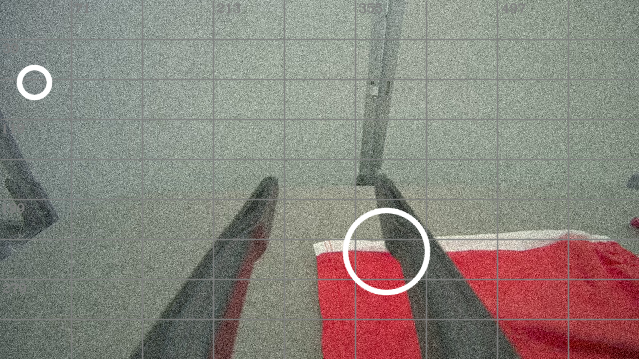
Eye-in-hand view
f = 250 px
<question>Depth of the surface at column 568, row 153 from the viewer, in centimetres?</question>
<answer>74.3</answer>
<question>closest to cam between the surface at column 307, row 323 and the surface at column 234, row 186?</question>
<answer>surface at column 307, row 323</answer>
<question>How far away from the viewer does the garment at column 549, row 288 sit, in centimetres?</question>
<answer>20.4</answer>
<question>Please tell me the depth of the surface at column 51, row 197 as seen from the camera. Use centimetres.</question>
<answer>70.8</answer>
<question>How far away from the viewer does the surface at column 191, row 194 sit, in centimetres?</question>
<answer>39.0</answer>
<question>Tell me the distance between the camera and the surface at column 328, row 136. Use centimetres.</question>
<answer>67.3</answer>
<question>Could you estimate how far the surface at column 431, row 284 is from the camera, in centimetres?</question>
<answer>6.2</answer>
